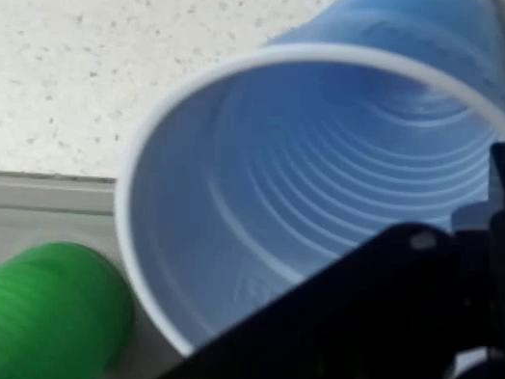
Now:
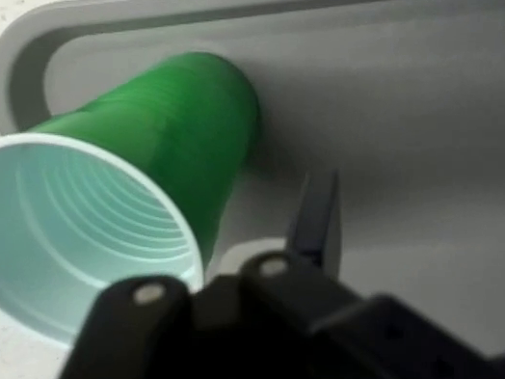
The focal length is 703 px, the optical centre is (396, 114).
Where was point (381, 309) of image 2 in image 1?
on the gripper
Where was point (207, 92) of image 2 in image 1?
[60, 306]
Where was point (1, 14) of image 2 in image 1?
out of view
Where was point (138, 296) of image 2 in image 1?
on the gripper
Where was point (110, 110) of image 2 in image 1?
out of view
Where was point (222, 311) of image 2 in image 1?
on the gripper
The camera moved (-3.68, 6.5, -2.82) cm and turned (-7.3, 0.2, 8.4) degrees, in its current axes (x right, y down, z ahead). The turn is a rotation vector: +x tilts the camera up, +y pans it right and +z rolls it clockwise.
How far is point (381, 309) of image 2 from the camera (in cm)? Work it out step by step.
Same point in image 1: it moves with the camera, so can't triangulate
Depth by eye ≈ 9.5 cm
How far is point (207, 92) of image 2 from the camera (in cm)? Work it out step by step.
Same point in image 1: (60, 306)
Lens distortion: small
Corrected for the turn = (60, 306) rotated by (7.3, -0.2, -8.4) degrees = (91, 258)
Disparity in y = 258 − 92 = 166 px
Pixels from centre = 258 − 114 = 144 px
Depth = (focal length × move down − pixels from centre × move ahead) ÷ disparity = (703 × 6.5 − 144 × (-2.82)) ÷ 166 = (4569.5 − (-406.08)) ÷ 166 = 4975.58 ÷ 166 = 30.0 cm
